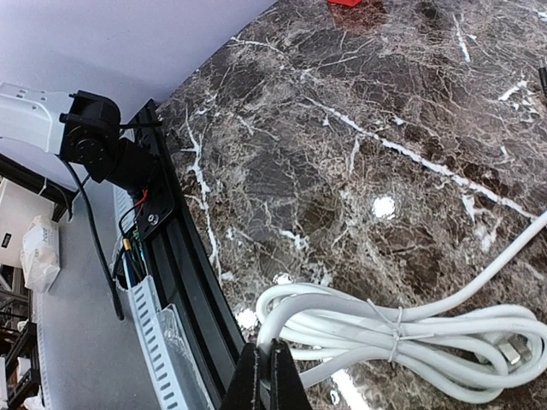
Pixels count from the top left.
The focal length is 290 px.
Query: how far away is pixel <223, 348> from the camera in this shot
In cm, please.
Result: The camera is 23.3 centimeters from pixel <223, 348>.
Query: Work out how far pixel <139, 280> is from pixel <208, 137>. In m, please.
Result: 0.198 meters
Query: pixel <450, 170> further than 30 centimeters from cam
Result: nope
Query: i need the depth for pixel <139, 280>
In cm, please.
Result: 32.6 centimeters or so.
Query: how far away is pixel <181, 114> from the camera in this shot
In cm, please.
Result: The camera is 42.8 centimeters from pixel <181, 114>.
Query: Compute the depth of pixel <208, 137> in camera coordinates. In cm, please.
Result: It's roughly 36.2 centimeters from the lens.
